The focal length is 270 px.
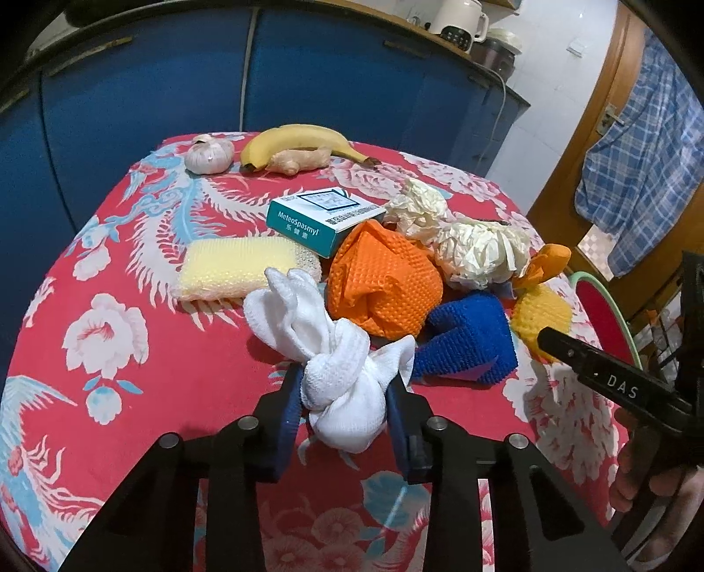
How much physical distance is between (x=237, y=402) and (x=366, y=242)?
10.5 cm

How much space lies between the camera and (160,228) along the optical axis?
177mm

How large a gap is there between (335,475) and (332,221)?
0.135m

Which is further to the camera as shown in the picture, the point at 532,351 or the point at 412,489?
the point at 532,351

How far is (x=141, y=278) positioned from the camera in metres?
0.146

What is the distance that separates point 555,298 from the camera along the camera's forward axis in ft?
0.664

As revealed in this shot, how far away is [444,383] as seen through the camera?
0.148 m

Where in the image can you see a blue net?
[471, 343]

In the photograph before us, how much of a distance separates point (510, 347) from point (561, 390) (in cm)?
8.9

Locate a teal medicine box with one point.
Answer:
(326, 218)

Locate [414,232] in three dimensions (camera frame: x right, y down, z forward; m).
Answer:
(0.055, -0.055, 0.210)

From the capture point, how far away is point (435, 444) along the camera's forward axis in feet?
0.230

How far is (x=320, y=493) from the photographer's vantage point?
0.329 ft

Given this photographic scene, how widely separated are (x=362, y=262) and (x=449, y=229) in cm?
7.4

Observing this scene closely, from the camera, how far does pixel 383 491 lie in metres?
0.106

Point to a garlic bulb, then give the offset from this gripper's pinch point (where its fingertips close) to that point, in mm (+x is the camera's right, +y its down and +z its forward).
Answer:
(209, 154), offset (-134, -179, 84)

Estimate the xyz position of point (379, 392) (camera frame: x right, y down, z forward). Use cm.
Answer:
(1.3, 3.7, 10.6)

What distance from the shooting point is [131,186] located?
8.15 inches

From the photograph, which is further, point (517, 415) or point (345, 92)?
point (345, 92)

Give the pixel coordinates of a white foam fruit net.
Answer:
[339, 352]

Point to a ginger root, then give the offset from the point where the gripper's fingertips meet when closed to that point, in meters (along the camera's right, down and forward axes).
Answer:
[299,160], offset (-0.048, -0.180, 0.121)

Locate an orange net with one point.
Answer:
(383,281)
